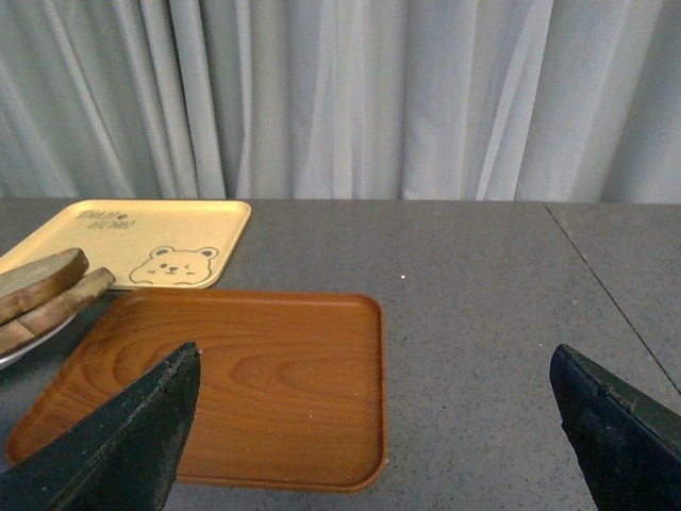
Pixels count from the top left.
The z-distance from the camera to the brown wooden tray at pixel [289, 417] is 0.366 meters.
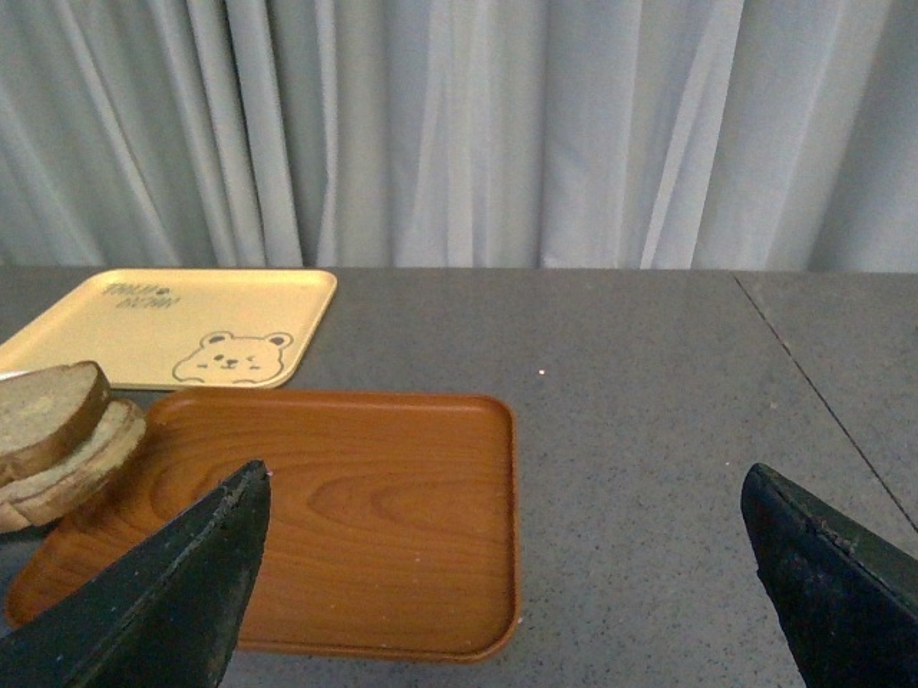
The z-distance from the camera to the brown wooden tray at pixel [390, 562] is 0.365 meters.
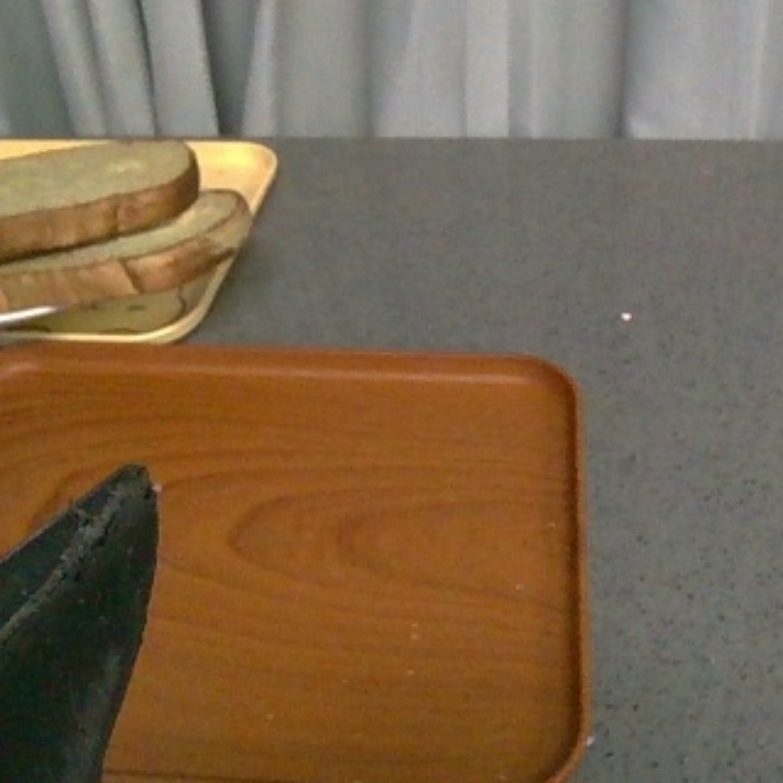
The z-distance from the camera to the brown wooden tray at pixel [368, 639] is 0.366 meters.
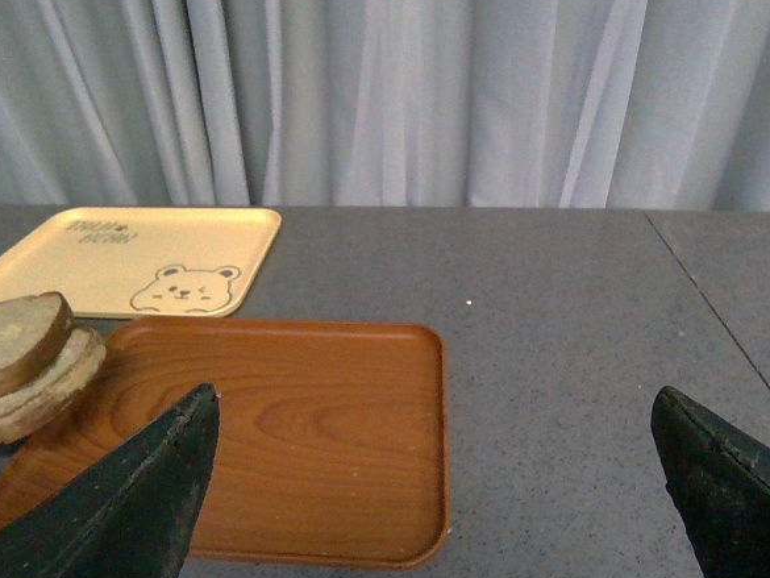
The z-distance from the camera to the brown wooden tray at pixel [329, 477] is 0.366 meters.
